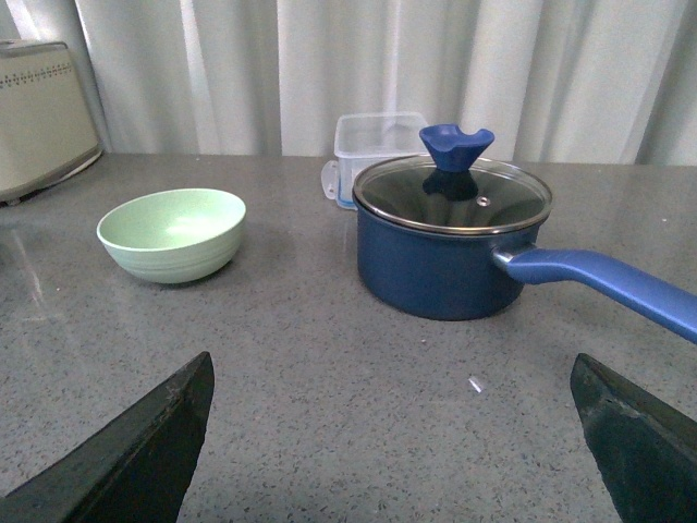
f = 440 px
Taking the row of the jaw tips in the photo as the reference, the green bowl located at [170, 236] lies above it.
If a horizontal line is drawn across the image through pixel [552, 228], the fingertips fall below it.
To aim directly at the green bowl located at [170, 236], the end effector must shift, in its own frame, down.
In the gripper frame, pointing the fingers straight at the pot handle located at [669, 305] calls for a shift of 6.3 inches right and 2.4 inches down.
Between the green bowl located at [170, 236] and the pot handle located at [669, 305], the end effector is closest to the pot handle.
